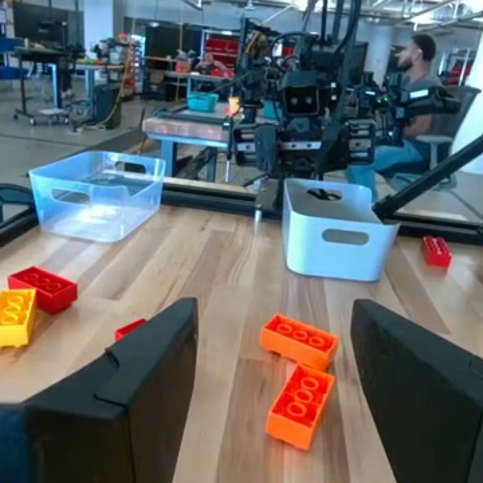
Prompt: Check: the orange block near [301, 401] lies to the left of the end effector? Yes or no?
Response: No.

Prompt: What is the lateral distance, with direction, from the gripper tips to the red block near [57, 289]?
Response: 19.7 cm left.

Prompt: Should the gripper go up or down in the onboard camera view so it's aimed squarely at the orange block near [301, 401]?
Response: Down.

Prompt: tcp to the orange block near [301, 401] along the approach axis, how far
Response: 16.2 cm.

